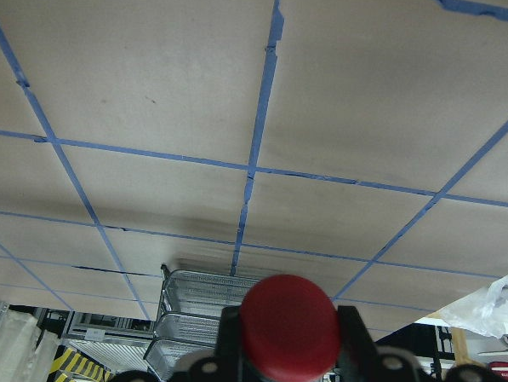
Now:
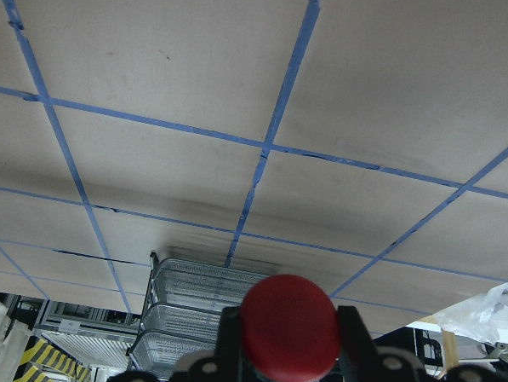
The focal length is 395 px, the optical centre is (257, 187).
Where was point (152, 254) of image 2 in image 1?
[163, 266]
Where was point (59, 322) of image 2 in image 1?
[85, 331]
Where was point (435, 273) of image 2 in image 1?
[429, 272]
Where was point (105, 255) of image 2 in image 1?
[119, 269]
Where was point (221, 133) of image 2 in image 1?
[209, 160]
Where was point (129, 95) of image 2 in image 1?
[125, 133]
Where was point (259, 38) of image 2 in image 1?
[229, 83]
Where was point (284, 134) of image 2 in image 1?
[265, 158]
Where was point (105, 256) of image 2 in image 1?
[120, 269]
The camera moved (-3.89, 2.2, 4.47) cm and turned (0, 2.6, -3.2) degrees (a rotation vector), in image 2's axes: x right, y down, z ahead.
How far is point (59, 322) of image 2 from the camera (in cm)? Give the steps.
Match in image 1: (85, 331)
Lens distortion: small
Without the rotation = (85, 331) rotated by (0, -2.6, 3.2) degrees = (55, 324)
Shift in x = 55 − 59 = -4 px, too small to triangulate
Estimated depth ≈ 178.6 cm
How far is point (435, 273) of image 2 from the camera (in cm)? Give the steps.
Match in image 1: (429, 272)
Lens distortion: small
Without the rotation = (429, 272) rotated by (0, -2.6, 3.2) degrees = (403, 279)
Shift in x = 403 − 435 = -32 px
Pixels from centre = 403 − 257 = 146 px
Depth = (focal length × move right − pixels from centre × move ahead) ÷ shift = (395 × (-3.89) − 146 × 4.47) ÷ (-32) = (-1536.55 − 652.62) ÷ (-32) = -2189.17 ÷ (-32) = 68.4 cm
